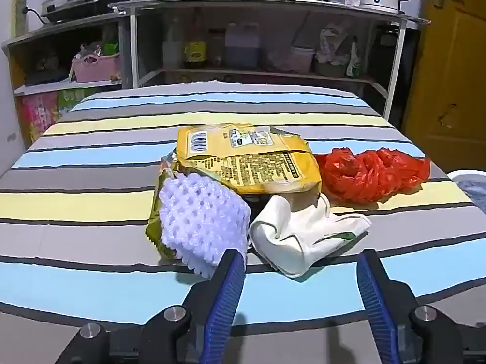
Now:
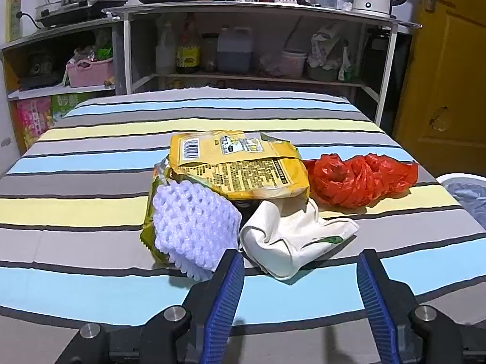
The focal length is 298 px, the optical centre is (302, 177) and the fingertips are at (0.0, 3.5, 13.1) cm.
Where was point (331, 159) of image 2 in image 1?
[342, 153]
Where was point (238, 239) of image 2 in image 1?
[247, 234]
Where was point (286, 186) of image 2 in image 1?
[297, 180]
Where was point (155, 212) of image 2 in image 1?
[162, 206]
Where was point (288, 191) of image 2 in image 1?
[300, 185]
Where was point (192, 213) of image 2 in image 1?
[200, 207]
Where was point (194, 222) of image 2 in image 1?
[202, 217]
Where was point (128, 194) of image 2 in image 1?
[134, 188]
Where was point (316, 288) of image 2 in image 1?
[326, 286]
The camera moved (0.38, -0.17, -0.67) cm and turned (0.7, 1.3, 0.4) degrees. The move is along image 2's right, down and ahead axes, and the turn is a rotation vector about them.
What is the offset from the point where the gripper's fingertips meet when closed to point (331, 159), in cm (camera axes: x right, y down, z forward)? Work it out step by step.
In image 1: (342, 153)
Lens distortion: small
Corrected for the turn = (342, 153) rotated by (-0.7, -1.3, -0.4) degrees = (335, 156)
Disparity in x = 335 - 331 = 4 px, too small to triangulate
Estimated depth ≈ 27.9 cm
Right of the camera ≈ 2.6 cm
Down from the camera ≈ -1.8 cm
Offset = (right, down, depth) - fingertips = (2.6, -1.8, 27.9) - (0.0, 3.5, 13.1) = (2.6, -5.3, 14.8) cm
Between the fingers? no
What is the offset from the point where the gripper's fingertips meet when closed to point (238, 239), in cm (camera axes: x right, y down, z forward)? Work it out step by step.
In image 1: (247, 234)
Lens distortion: small
Corrected for the turn = (247, 234) rotated by (-0.7, -1.3, -0.4) degrees = (240, 238)
Disparity in x = 240 - 238 = 2 px, too small to triangulate
Estimated depth ≈ 20.9 cm
Right of the camera ≈ -4.7 cm
Down from the camera ≈ 4.4 cm
Offset = (right, down, depth) - fingertips = (-4.7, 4.4, 20.9) - (0.0, 3.5, 13.1) = (-4.7, 0.9, 7.8) cm
Between the fingers? no
